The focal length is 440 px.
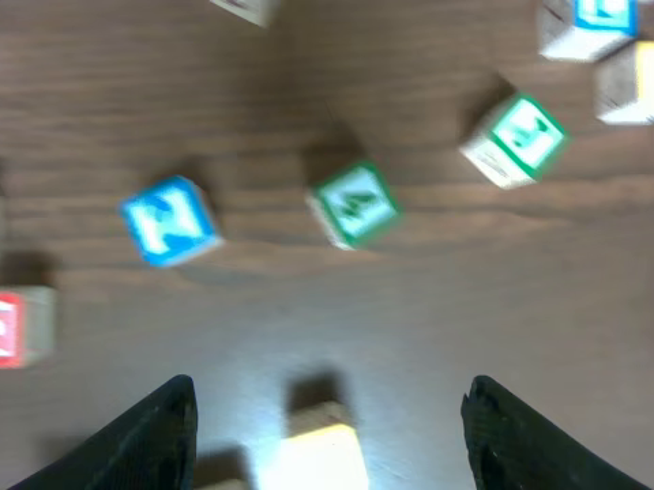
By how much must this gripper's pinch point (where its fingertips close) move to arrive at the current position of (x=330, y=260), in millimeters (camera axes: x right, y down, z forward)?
(3, -26, 131)

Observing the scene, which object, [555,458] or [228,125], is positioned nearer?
[555,458]

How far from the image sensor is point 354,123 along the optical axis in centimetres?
22.9

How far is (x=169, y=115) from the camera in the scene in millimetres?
219

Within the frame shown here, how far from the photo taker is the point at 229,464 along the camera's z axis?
21.9 cm

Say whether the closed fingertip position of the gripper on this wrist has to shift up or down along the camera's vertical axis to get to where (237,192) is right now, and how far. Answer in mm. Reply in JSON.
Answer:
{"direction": "up", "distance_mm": 60}

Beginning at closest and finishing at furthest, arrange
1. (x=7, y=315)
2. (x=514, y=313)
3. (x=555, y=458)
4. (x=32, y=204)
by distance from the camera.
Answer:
1. (x=555, y=458)
2. (x=7, y=315)
3. (x=32, y=204)
4. (x=514, y=313)

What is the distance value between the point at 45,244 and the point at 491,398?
0.692 ft

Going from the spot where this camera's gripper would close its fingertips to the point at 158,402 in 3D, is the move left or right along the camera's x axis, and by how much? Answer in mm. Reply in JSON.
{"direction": "left", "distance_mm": 30}

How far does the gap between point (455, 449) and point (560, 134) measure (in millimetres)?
168

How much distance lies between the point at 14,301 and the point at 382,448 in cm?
18.4

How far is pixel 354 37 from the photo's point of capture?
9.04 inches

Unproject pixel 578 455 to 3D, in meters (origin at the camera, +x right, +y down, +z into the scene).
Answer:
(0.036, 0.030, 0.062)

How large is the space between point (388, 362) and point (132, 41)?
8.12 inches

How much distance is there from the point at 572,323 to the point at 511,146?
0.107 meters

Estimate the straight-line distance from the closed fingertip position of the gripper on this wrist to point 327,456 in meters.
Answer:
0.115

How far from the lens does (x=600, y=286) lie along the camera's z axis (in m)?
0.243

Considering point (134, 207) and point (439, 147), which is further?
point (439, 147)

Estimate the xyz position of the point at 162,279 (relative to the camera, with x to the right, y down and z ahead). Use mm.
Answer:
(-81, 17, 217)

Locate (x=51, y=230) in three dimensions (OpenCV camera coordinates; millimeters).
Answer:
(-133, -7, 211)

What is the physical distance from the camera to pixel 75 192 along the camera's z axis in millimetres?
213

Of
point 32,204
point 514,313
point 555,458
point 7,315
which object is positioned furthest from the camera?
point 514,313

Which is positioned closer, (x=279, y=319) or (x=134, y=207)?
(x=134, y=207)

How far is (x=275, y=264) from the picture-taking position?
22.3 centimetres

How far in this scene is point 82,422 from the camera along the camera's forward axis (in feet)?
0.695

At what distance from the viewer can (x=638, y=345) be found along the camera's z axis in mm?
245
